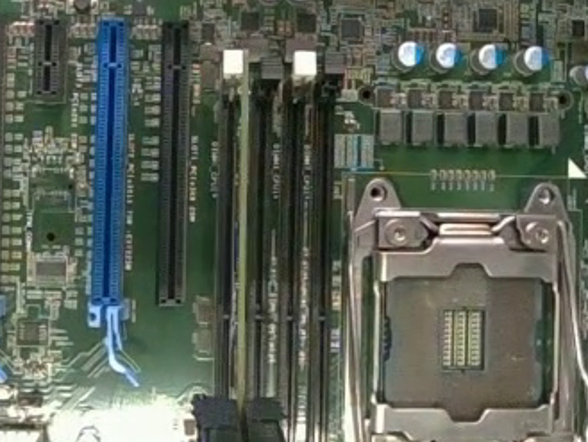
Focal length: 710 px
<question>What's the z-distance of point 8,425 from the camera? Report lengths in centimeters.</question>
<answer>22.4 cm</answer>
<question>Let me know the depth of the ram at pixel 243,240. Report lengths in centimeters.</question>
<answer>22.1 cm</answer>
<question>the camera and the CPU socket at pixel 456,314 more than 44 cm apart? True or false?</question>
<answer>false</answer>
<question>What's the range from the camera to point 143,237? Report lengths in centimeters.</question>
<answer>22.7 cm</answer>
